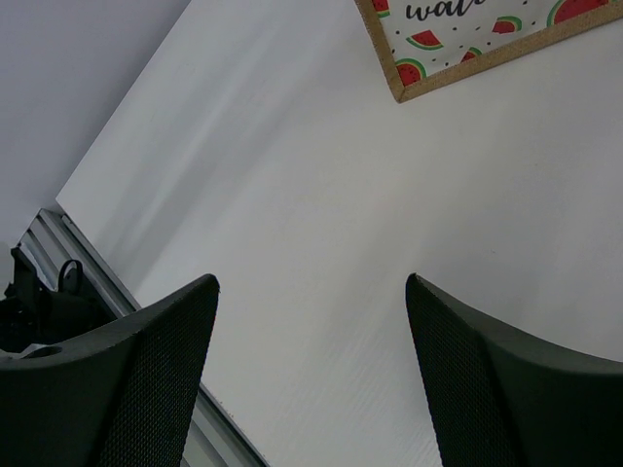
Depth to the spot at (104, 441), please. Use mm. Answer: About 70mm
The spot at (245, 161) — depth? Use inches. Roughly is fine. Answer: About 18in
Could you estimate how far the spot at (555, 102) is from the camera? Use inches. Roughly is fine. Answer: About 12in
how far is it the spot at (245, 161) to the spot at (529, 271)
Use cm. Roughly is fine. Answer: About 33cm
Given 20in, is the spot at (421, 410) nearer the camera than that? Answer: Yes
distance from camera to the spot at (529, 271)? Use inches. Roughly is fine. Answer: About 11in
